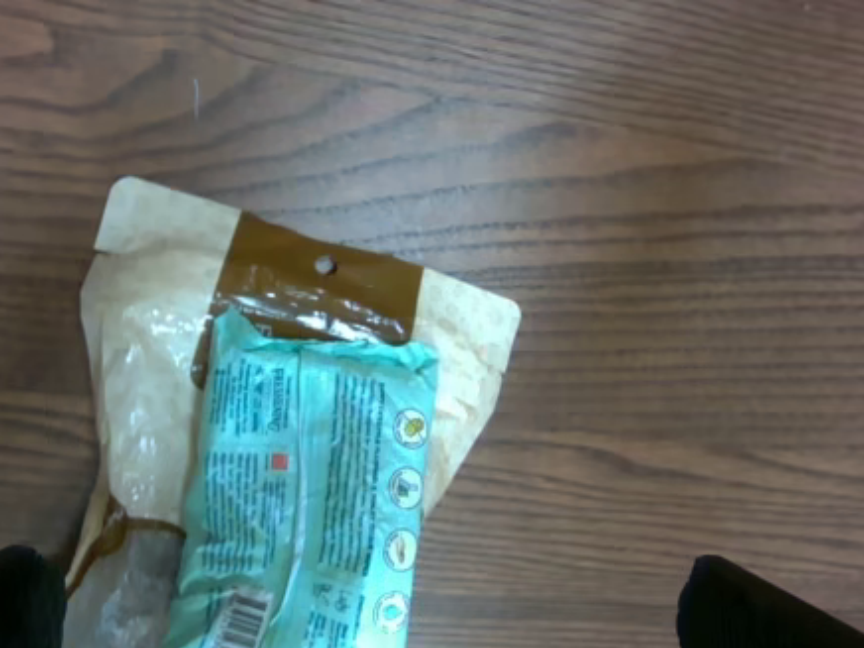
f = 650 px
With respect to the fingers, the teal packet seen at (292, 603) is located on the left.
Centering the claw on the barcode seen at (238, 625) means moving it 3.7cm left and 8.7cm down.
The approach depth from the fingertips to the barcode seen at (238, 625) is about 7.0cm.
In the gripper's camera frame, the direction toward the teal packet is down.
